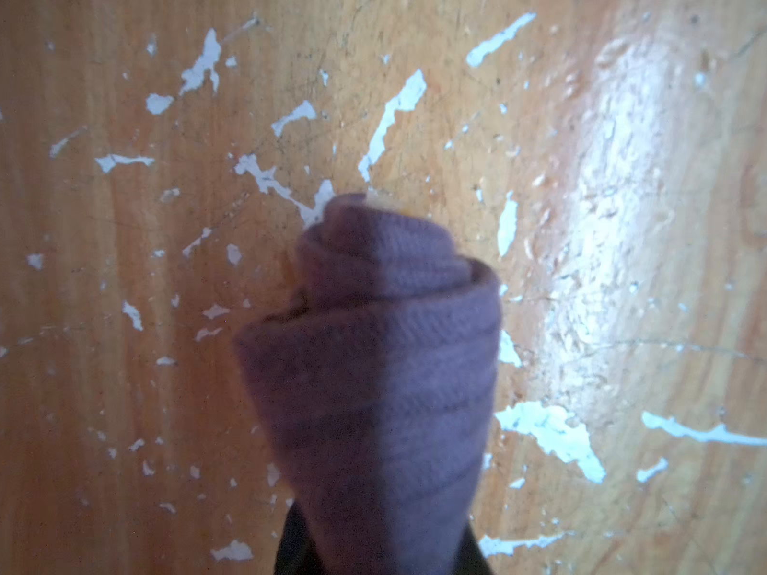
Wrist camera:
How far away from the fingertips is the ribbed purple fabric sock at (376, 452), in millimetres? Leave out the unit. 39
